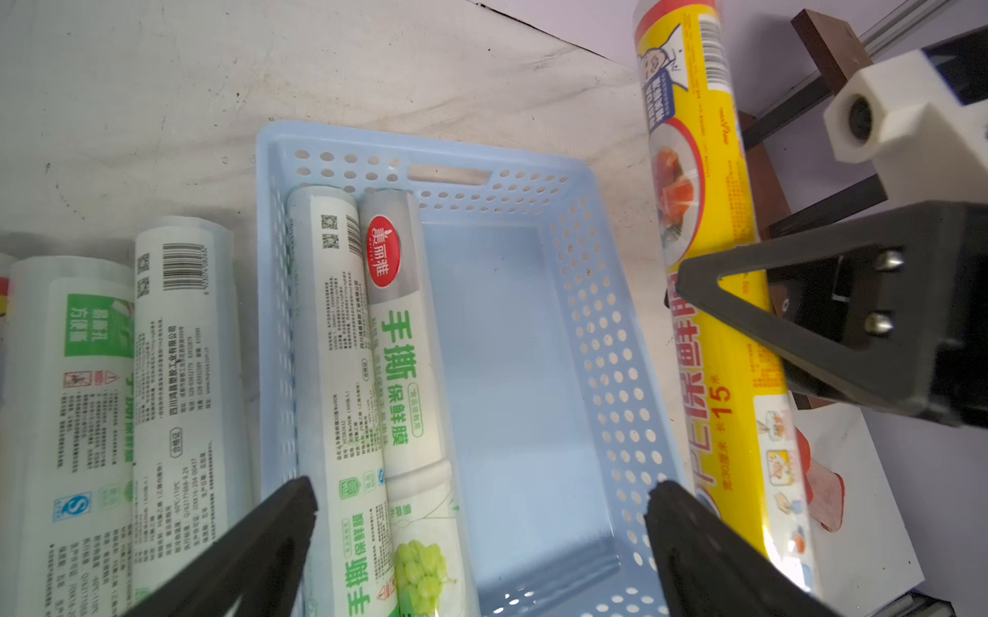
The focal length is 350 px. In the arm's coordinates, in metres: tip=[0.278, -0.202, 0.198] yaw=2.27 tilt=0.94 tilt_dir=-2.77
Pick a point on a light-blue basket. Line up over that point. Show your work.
Light-blue basket: at (428, 143)
Spot straight below the gripper: (398, 480)
Offset right in the image ≈ -0.008 m (measured in the arm's xy plane; from this camera angle, the point appears right of the landing spot)
Offset up in the image ≈ 0.200 m
Image right, in the arm's axes = (cos(yaw), sin(yaw)) = (cos(2.27), sin(2.27)) = (-0.644, 0.765)
Image up, in the arm's axes = (-sin(yaw), cos(yaw)) = (-0.765, -0.644)
Move = offset right * image right + offset up * image up = -0.008 * (-0.644, 0.765) + 0.200 * (-0.765, -0.644) = (-0.148, -0.135) m
New position = tip + move = (0.278, -0.202) + (-0.148, -0.135) = (0.130, -0.337) m
Distance to move = sqrt((-0.148)^2 + (-0.135)^2) = 0.200 m
Lined up before the move (within 0.02 m)? 0.200 >= 0.02, so no
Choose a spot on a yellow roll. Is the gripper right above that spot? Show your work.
Yellow roll: at (695, 213)
Spot straight below the gripper: (398, 480)
Offset right in the image ≈ 0.105 m
Offset up in the image ≈ 0.112 m
Image right, in the arm's axes = (cos(yaw), sin(yaw)) = (cos(2.27), sin(2.27)) = (-0.644, 0.765)
Image up, in the arm's axes = (-sin(yaw), cos(yaw)) = (-0.765, -0.644)
Move = offset right * image right + offset up * image up = 0.105 * (-0.644, 0.765) + 0.112 * (-0.765, -0.644) = (-0.153, 0.008) m
New position = tip + move = (0.278, -0.202) + (-0.153, 0.008) = (0.125, -0.194) m
Distance to move = sqrt((-0.153)^2 + 0.008^2) = 0.153 m
Lined up (within 0.02 m)? 0.153 >= 0.02, so no
